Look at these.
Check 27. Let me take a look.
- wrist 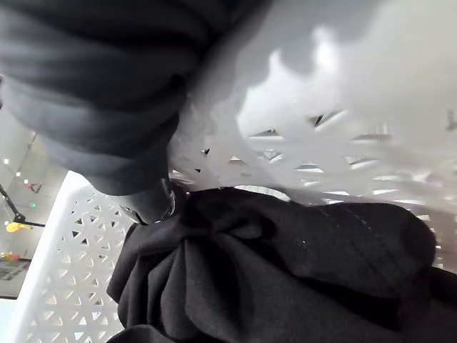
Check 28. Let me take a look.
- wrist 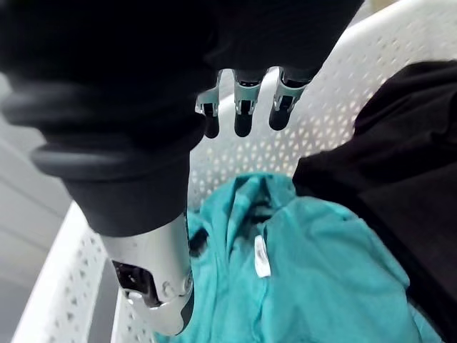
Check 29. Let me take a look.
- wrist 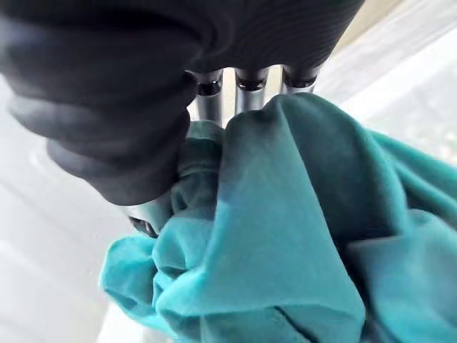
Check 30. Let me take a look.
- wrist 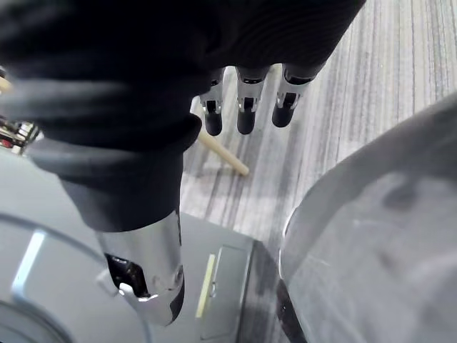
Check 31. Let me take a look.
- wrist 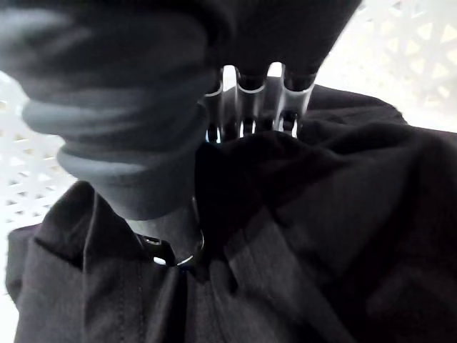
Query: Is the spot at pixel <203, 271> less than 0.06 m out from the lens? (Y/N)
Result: N
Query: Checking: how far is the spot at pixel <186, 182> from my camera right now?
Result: 0.072 m
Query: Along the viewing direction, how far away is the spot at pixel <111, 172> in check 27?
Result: 0.058 m
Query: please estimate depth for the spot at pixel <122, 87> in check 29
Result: 0.042 m
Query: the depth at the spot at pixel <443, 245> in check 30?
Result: 0.170 m
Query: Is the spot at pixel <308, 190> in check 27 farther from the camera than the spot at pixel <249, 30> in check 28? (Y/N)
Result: Y
